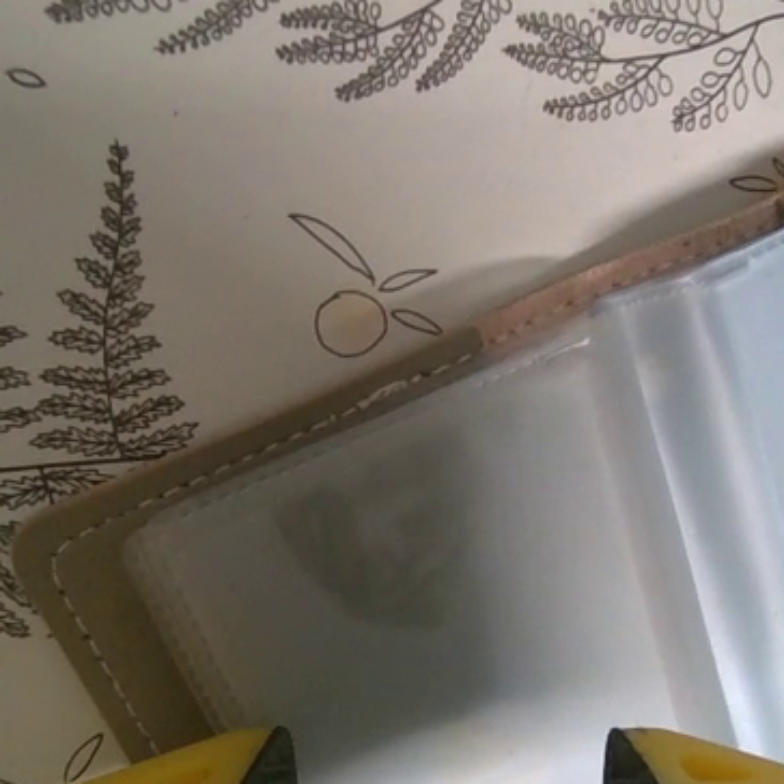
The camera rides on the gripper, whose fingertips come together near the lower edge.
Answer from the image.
> How far should the hand move laterally to line up with the card holder seen at <733, 513>? Use a full sentence.
The left/right displacement of the card holder seen at <733, 513> relative to the tool tip is 4.0 cm to the right.
> In the wrist camera's image, what's the vertical gap between the card holder seen at <733, 513> and the gripper's pointing direction? Use a full sentence.
On the wrist cam picture, the card holder seen at <733, 513> is away from where the fingers aim, vertically, by 1.4 cm up.
